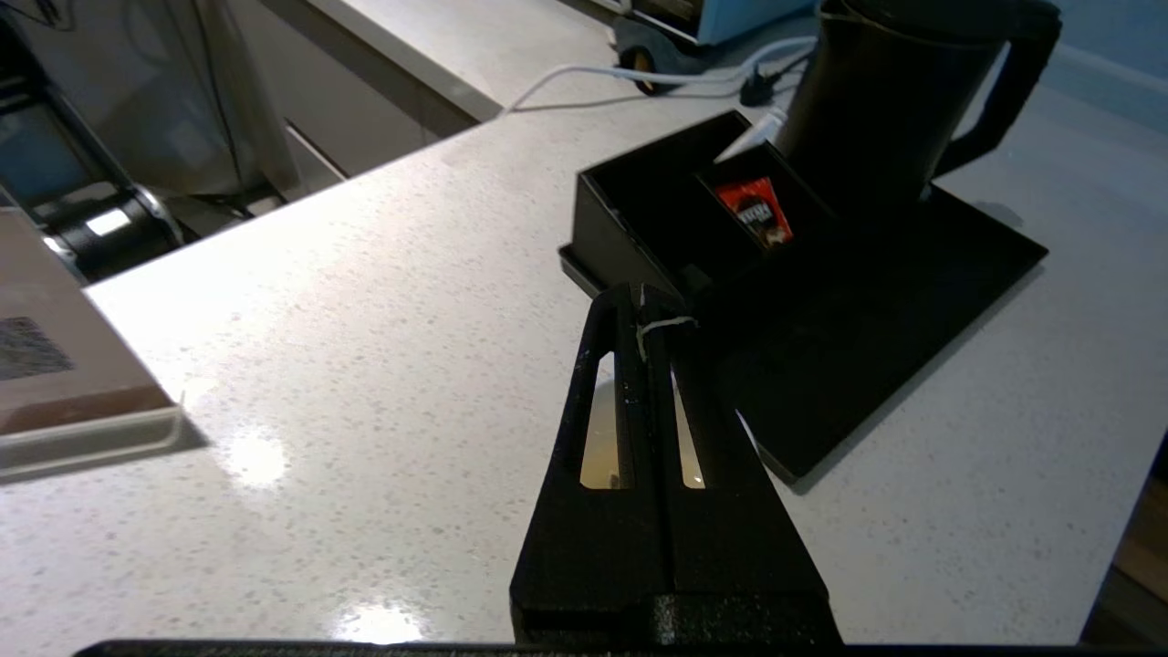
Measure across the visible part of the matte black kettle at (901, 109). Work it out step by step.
Actual span ≈ 18.2 cm
Opposite edges: (789, 109), (1020, 109)
Span in the image = 1020 - 789 = 231 px
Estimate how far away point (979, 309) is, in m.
0.461
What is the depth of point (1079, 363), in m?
0.450
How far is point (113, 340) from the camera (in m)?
0.311
